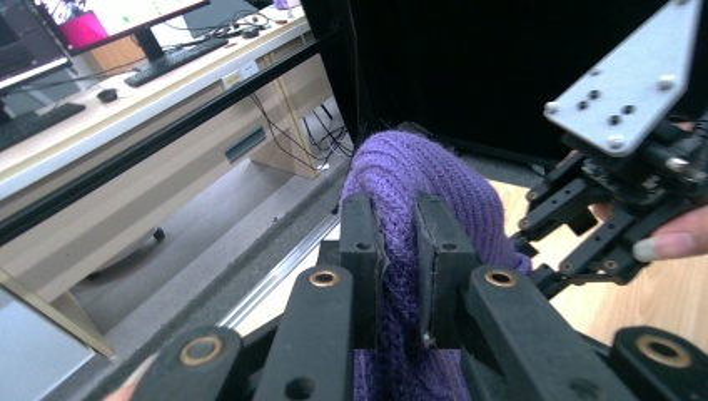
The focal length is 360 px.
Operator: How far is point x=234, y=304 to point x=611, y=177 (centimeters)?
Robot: 137 centimetres
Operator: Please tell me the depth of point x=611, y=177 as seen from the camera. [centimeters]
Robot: 21 centimetres
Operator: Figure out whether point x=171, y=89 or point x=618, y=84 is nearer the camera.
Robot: point x=618, y=84
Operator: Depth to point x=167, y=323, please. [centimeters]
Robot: 138 centimetres
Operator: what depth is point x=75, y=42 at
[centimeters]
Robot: 132 centimetres
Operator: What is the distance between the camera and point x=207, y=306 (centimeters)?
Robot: 139 centimetres
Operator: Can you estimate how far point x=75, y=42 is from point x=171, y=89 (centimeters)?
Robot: 43 centimetres
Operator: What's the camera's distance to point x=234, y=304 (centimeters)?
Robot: 137 centimetres
